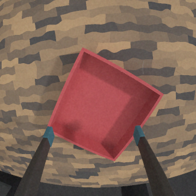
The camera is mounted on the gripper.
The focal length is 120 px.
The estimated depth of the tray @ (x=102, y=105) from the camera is 17.2 cm.
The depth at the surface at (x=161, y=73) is 15.8 cm.
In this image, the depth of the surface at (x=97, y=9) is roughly 13.7 cm.
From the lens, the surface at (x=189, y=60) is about 14.9 cm away.
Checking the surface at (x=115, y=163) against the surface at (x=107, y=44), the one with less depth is the surface at (x=107, y=44).
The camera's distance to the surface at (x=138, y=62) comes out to 15.6 cm.
